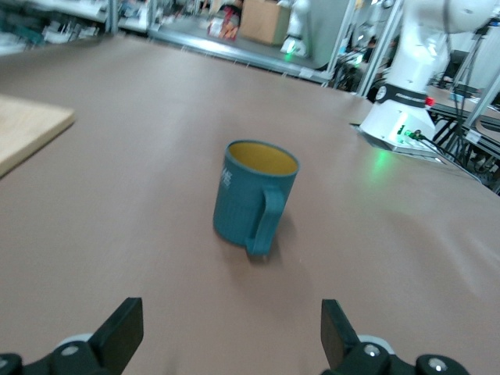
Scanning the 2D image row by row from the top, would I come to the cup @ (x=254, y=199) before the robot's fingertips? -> Yes.
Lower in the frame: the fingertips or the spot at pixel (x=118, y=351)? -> In the frame, the spot at pixel (x=118, y=351) appears lower than the fingertips.
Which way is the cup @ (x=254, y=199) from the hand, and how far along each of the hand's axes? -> 0.012 m to the right, 0.041 m up and 0.139 m forward to get there.
